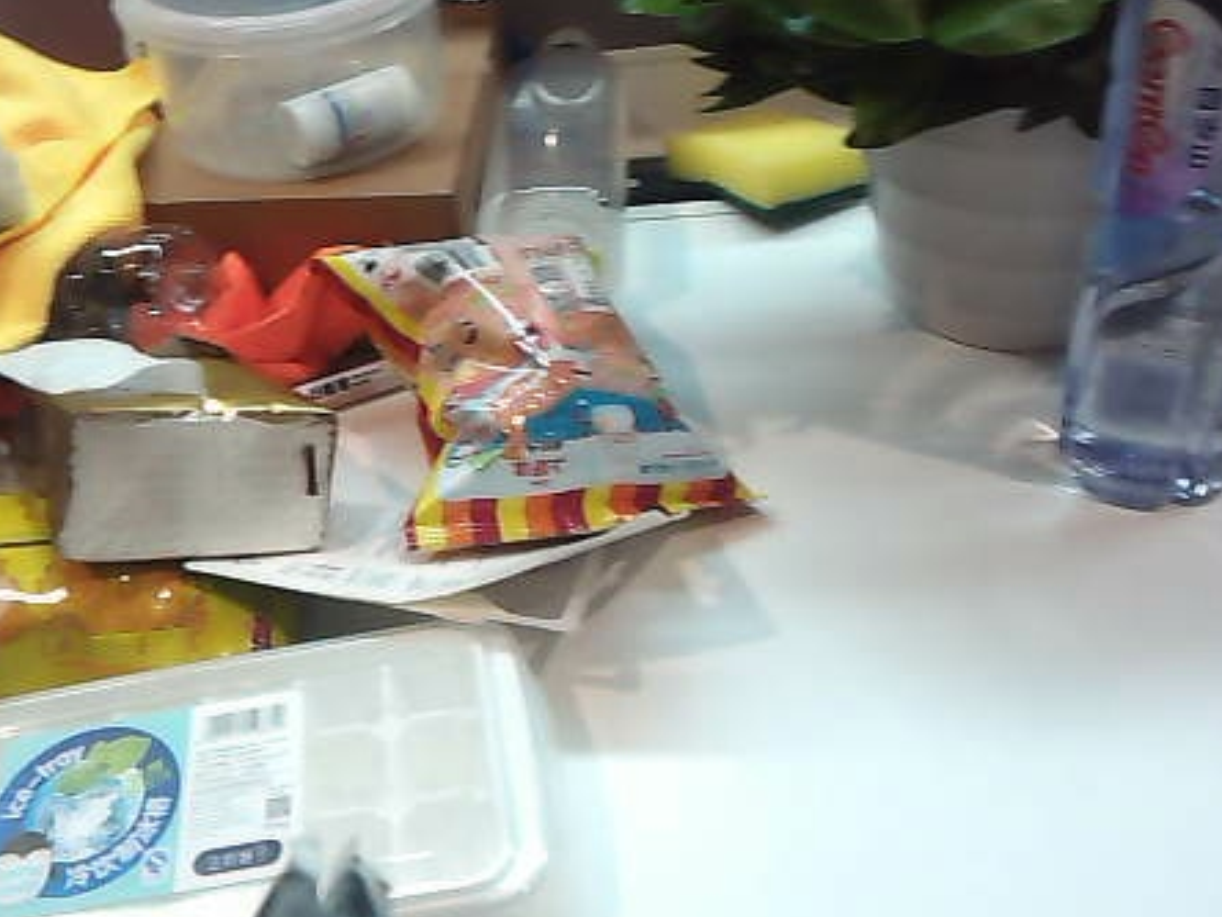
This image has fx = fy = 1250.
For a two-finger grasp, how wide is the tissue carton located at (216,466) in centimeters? 6.2 cm
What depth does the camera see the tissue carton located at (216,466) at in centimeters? 45.5 cm
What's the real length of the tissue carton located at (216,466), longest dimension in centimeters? 11.2 cm
